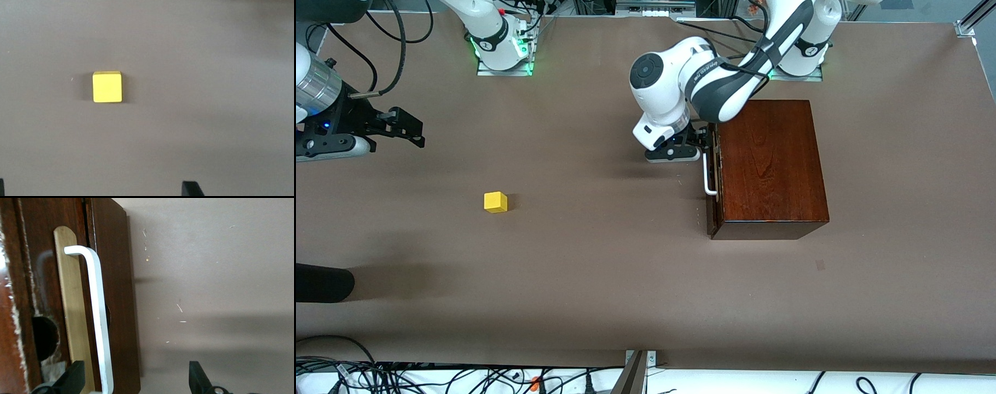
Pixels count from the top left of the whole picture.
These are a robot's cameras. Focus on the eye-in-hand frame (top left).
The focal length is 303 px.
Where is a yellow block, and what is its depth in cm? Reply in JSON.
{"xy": [107, 87], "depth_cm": 52.9}
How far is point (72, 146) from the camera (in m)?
0.597
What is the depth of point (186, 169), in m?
0.600
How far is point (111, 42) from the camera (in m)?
0.565
